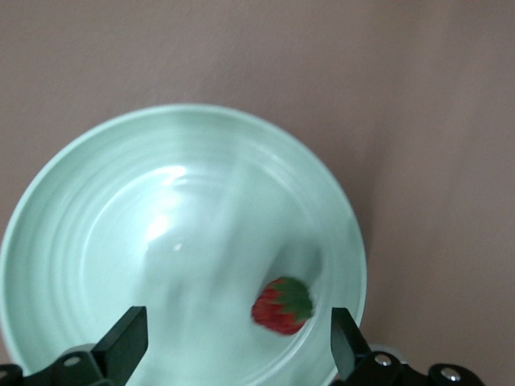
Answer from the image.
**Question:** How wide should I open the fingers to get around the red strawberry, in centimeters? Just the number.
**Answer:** 3.0

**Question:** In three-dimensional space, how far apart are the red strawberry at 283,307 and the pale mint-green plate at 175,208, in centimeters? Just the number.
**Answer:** 8.6

